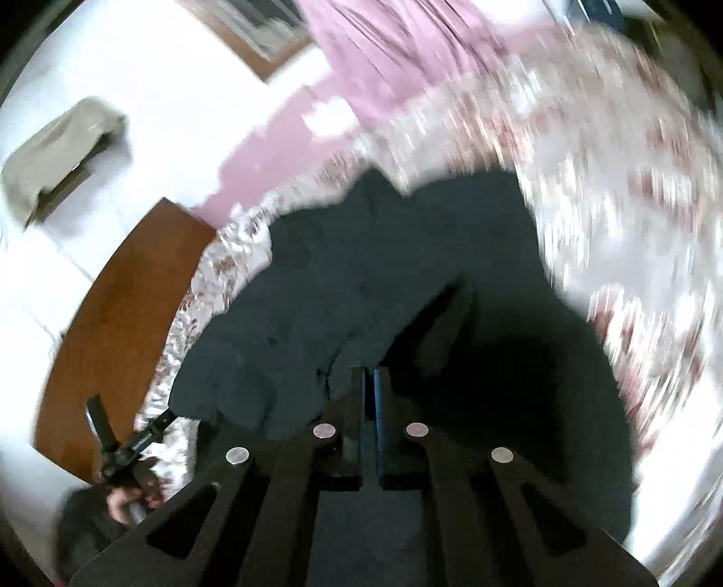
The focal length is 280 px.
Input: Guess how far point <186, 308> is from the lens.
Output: Around 1042mm.
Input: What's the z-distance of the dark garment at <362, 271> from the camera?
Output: 314mm, roughly.
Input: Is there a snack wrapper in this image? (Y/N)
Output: N
